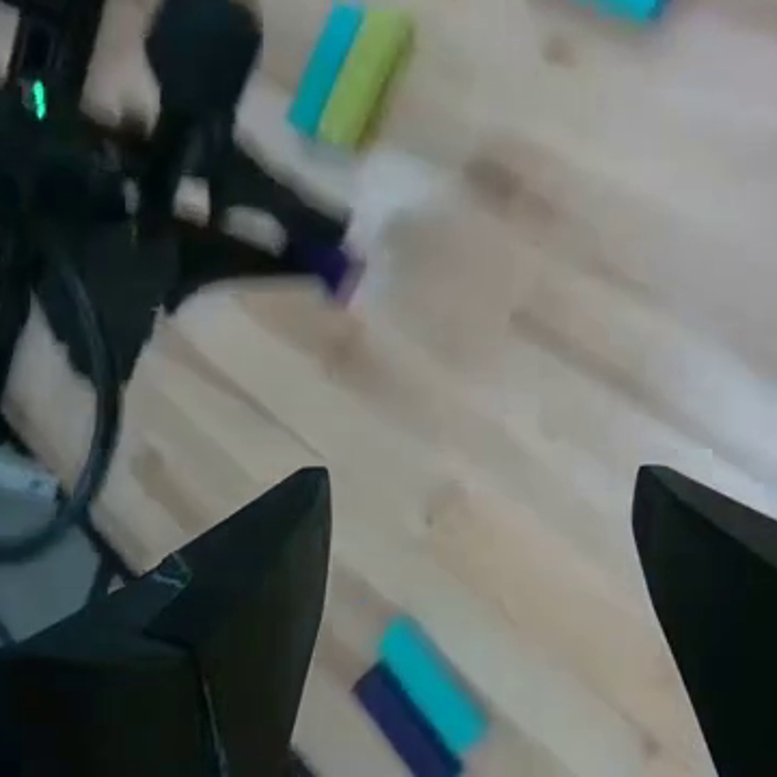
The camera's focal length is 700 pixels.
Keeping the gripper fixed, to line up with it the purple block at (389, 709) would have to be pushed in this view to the right.
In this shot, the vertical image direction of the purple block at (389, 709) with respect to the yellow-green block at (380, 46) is down.
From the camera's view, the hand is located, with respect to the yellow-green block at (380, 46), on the right.
